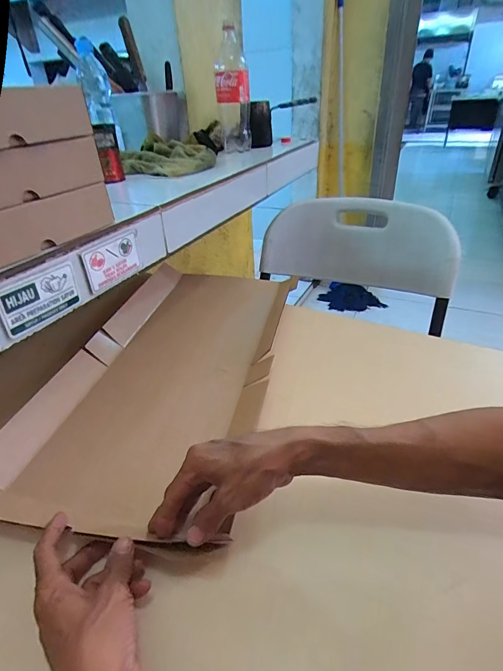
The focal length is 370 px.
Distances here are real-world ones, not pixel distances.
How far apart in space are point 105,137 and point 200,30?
1.292ft

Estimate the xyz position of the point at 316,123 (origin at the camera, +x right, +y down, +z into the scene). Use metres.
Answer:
(0.311, -1.008, 1.781)

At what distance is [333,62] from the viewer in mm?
1844

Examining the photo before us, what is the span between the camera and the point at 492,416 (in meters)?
0.34

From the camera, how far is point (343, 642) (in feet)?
1.06

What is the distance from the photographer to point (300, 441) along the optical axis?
0.32 meters

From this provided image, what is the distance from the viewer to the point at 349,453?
0.33 meters

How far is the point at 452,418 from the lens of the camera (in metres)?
0.35

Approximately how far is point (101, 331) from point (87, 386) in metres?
0.10

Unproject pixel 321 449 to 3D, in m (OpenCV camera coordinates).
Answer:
(0.061, 0.099, 0.327)

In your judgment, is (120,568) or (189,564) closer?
(120,568)

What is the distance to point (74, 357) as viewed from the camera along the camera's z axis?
0.57m

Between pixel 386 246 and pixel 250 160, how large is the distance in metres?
0.41

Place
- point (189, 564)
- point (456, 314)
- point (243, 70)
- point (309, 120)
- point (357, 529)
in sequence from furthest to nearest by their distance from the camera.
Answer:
point (456, 314) → point (309, 120) → point (243, 70) → point (357, 529) → point (189, 564)

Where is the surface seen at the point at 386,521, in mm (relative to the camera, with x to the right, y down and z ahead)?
(142, 195, 394)

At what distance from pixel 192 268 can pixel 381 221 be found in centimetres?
54.6

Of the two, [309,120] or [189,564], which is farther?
[309,120]

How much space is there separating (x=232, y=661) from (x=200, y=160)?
31.72 inches

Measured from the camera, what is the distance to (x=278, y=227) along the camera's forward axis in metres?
0.97

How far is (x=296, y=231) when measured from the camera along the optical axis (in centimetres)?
95.9

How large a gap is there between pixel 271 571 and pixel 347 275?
0.81 metres

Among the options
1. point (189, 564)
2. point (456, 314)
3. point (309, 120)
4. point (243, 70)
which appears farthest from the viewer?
point (456, 314)

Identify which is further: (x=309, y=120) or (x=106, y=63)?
(x=309, y=120)
